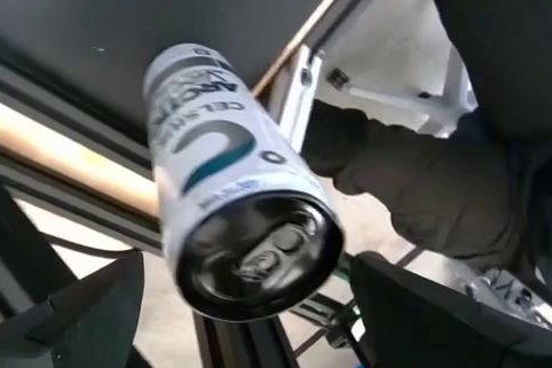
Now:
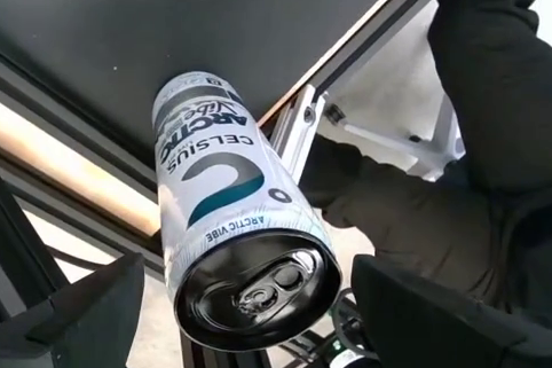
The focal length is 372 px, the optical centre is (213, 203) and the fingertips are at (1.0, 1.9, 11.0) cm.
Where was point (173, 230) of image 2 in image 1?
[167, 204]
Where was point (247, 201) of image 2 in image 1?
[239, 166]
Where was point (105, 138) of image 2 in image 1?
[99, 122]
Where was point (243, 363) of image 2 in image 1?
[257, 335]
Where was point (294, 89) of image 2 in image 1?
[288, 52]
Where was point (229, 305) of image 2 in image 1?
[231, 274]
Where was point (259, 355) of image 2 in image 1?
[273, 326]
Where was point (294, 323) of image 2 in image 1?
[301, 288]
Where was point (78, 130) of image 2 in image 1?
[70, 117]
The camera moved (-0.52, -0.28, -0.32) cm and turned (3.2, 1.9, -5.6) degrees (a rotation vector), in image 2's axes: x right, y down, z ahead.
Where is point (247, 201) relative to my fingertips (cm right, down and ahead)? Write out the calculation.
Same point in image 1: (239, 166)
Lens distortion: small
With the camera's turn undone = (239, 166) rotated by (-3.2, -1.9, 5.6) degrees = (229, 189)
Disparity in x = 229 - 247 = -18 px
Pixels from centre = 229 - 213 = 16 px
Depth = (focal length * move right - pixels from centre * move ahead) / disparity = (372 * (-0.52) - 16 * (-0.32)) / (-18) = (-193.44 - (-5.12)) / (-18) = -188.32 / (-18) = 10.5 cm
Right of the camera = (x - centre x) * depth / focal length = (247 - 213) * 10.5 / 372 = 1.0 cm
Down from the camera = (y - centre y) * depth / focal length = (201 - 203) * 10.5 / 372 = -0.1 cm
From the fingertips = (right, down, depth) - fingertips = (1.0, -0.1, 10.5) - (1.0, 1.9, 11.0) = (0.0, -2.0, -0.5) cm
If I closed now, would that point be between the fingertips? no
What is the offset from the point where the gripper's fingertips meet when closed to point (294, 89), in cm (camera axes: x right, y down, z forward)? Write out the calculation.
Same point in image 1: (288, 52)
Lens distortion: small
With the camera's turn undone = (288, 52) rotated by (-3.2, -1.9, 5.6) degrees = (287, 84)
Disparity in x = 287 - 294 = -7 px, too small to triangulate
Depth by eye ~ 24.0 cm
Right of the camera = (x - centre x) * depth / focal length = (294 - 213) * 24.0 / 372 = 5.2 cm
Down from the camera = (y - centre y) * depth / focal length = (89 - 203) * 24.0 / 372 = -7.4 cm
From the fingertips = (right, down, depth) - fingertips = (5.2, -7.4, 24.0) - (1.0, 1.9, 11.0) = (4.2, -9.3, 13.0) cm
If I closed now, would that point be between the fingertips? no
